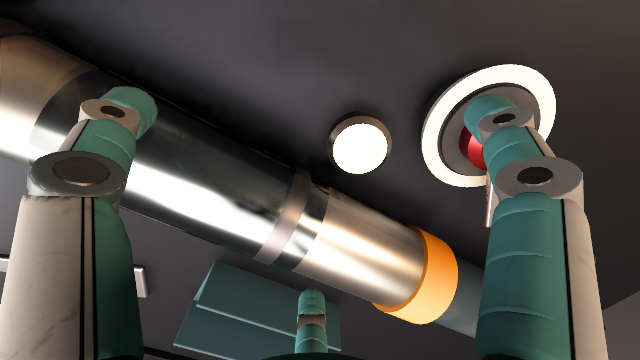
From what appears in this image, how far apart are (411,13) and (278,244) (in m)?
0.24

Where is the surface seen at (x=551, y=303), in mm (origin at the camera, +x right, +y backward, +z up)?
(49, -55, -26)

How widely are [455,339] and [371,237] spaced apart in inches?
16.45

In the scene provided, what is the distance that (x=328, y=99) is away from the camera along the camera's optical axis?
0.893 feet

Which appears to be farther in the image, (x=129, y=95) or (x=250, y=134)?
(x=250, y=134)

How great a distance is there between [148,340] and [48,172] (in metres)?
0.59

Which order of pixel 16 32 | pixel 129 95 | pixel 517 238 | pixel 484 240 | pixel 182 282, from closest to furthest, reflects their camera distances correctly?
pixel 517 238 → pixel 129 95 → pixel 16 32 → pixel 484 240 → pixel 182 282

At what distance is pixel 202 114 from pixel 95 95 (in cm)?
9.6

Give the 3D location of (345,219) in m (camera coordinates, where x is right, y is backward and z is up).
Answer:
(0.025, -0.255, -0.039)

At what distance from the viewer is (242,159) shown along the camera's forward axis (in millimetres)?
227

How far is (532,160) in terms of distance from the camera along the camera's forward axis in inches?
3.42

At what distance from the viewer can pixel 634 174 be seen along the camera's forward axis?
32.3cm

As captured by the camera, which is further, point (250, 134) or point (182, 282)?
point (182, 282)

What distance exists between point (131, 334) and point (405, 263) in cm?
25.5

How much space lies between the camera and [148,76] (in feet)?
0.85

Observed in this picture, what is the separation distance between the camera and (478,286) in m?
0.31

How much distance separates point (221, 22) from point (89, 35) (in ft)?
0.41

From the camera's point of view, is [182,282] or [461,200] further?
[182,282]

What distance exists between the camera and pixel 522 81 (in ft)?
0.77

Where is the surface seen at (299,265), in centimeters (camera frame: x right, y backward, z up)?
(-2.0, -25.1, -8.3)

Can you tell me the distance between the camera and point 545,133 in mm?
262

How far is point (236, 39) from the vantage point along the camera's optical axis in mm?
243

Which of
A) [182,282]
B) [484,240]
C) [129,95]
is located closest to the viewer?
[129,95]
